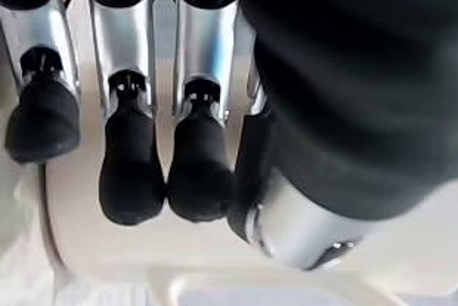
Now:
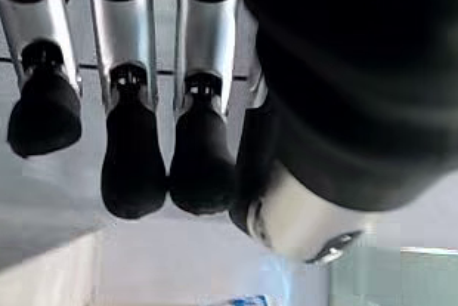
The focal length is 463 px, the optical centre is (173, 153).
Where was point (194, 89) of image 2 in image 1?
moved
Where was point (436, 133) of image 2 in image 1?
on the gripper
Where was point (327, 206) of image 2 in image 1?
on the gripper
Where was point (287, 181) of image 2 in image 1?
on the gripper
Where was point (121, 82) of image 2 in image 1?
moved
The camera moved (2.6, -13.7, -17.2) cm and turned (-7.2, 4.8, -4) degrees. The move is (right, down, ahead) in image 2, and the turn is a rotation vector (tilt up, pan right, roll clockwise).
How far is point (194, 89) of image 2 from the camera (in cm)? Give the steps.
In image 1: it moved, so can't triangulate
Estimated depth ≈ 14.4 cm
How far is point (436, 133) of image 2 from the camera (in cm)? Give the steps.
In image 1: it moves with the camera, so can't triangulate
Estimated depth ≈ 6.8 cm
